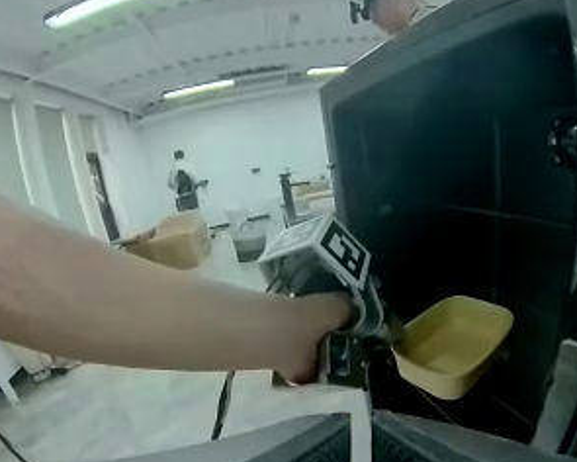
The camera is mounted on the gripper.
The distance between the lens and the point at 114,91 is 4.402 metres.
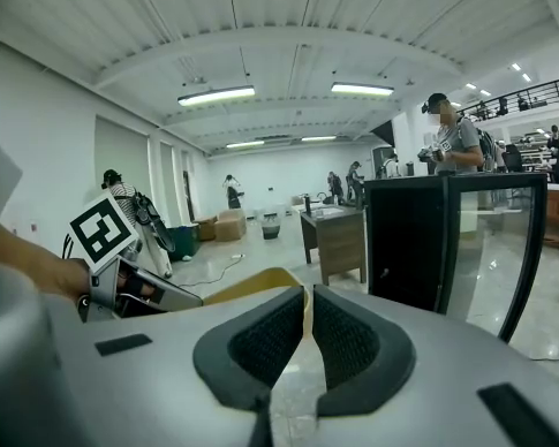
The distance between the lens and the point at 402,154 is 3.588 metres.
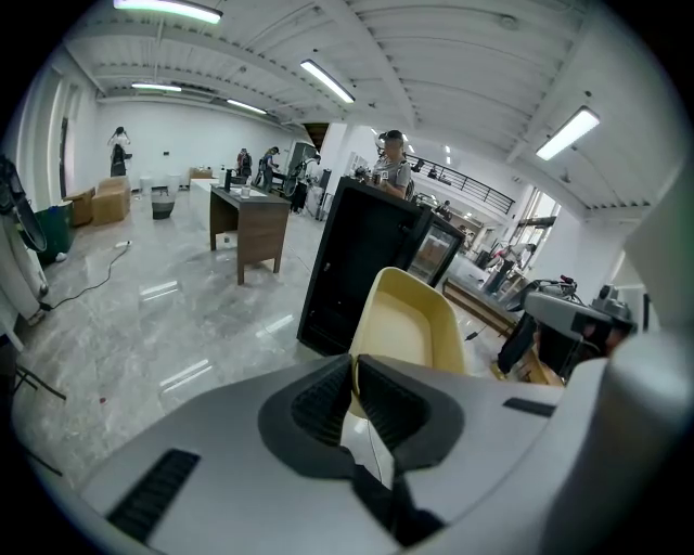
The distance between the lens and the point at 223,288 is 1.222 metres.
